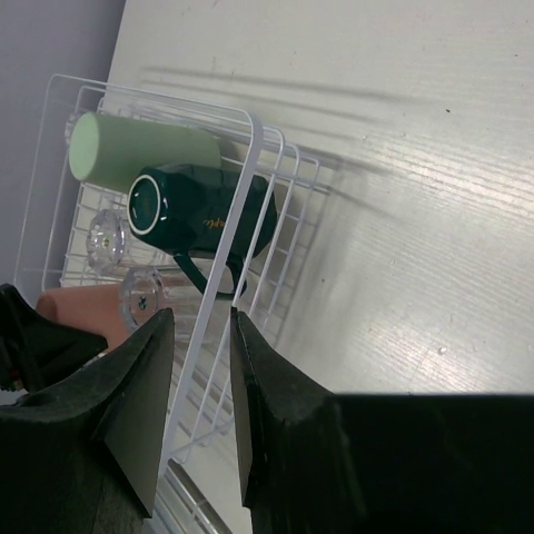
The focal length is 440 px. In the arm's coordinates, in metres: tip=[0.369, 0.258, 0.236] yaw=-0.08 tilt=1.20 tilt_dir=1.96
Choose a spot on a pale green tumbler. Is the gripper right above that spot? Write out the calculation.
Pale green tumbler: pixel (146, 150)
Where the gripper would land: (457, 314)
Offset right in the image ~ -0.212 m
Offset up in the image ~ 0.145 m
Image right, in the arm's axes = (cos(yaw), sin(yaw)) = (cos(-0.08), sin(-0.08)) = (0.997, -0.080)
Image up, in the arm's axes = (-sin(yaw), cos(yaw)) = (0.080, 0.997)
Move = offset right * image right + offset up * image up = -0.212 * (0.997, -0.080) + 0.145 * (0.080, 0.997) = (-0.200, 0.162) m
Target = tip + move = (0.369, 0.258) + (-0.200, 0.162) = (0.169, 0.420) m
Length of the move = sqrt((-0.200)**2 + 0.162**2) = 0.257 m
Lined up (within 0.02 m)? 0.257 >= 0.02, so no
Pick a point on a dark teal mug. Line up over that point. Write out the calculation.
Dark teal mug: pixel (195, 210)
Where the gripper would land: (457, 314)
Offset right in the image ~ -0.142 m
Offset up in the image ~ 0.078 m
Image right, in the arm's axes = (cos(yaw), sin(yaw)) = (cos(-0.08), sin(-0.08)) = (0.997, -0.080)
Image up, in the arm's axes = (-sin(yaw), cos(yaw)) = (0.080, 0.997)
Move = offset right * image right + offset up * image up = -0.142 * (0.997, -0.080) + 0.078 * (0.080, 0.997) = (-0.135, 0.089) m
Target = tip + move = (0.369, 0.258) + (-0.135, 0.089) = (0.234, 0.347) m
Length of the move = sqrt((-0.135)**2 + 0.089**2) = 0.162 m
Lined up to begin with (within 0.02 m)? 0.162 >= 0.02, so no
